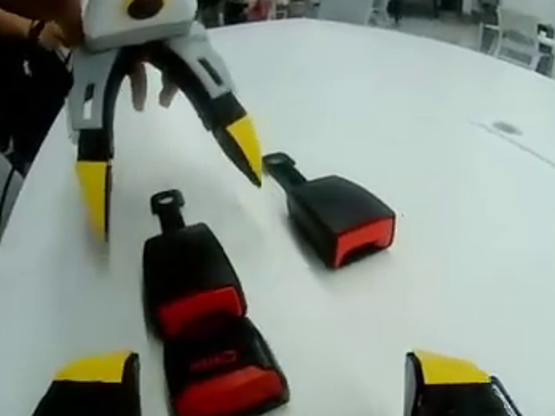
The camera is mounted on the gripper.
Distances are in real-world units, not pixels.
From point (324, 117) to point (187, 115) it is 202 mm.
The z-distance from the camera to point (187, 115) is 477 mm.
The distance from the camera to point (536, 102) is 512 mm.
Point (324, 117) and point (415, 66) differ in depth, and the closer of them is point (324, 117).
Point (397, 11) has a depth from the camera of 4307 mm.
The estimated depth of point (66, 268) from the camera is 222 mm.
